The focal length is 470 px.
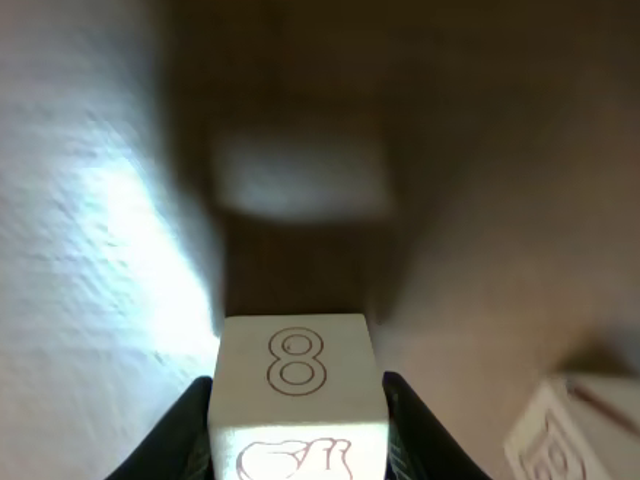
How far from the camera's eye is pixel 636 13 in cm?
8.0

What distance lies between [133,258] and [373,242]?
48 mm

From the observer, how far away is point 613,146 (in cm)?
9.1

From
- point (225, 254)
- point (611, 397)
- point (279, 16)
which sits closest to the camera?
point (279, 16)

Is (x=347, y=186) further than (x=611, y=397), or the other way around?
(x=611, y=397)

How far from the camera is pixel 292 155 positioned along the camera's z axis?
85 millimetres

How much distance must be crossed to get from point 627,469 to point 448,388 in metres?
0.04

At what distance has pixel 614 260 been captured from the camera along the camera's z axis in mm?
105

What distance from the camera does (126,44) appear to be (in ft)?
0.24

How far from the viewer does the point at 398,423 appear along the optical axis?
75 millimetres

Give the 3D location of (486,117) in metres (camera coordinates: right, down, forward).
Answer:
(0.029, -0.022, 0.086)

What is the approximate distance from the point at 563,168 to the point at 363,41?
46 mm

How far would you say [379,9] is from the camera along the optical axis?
7.5 centimetres

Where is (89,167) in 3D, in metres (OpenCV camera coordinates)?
(-0.041, -0.013, 0.082)

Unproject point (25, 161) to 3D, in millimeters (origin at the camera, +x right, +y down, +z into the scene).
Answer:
(-52, -14, 80)

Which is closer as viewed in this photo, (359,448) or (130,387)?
(359,448)

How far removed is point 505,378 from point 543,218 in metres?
0.05

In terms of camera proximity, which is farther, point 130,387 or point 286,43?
point 130,387

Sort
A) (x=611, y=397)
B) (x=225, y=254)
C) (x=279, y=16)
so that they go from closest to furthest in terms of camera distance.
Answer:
1. (x=279, y=16)
2. (x=225, y=254)
3. (x=611, y=397)

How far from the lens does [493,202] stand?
9.5 cm

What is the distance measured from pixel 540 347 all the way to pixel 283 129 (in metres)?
0.08

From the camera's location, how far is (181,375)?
11.0 cm
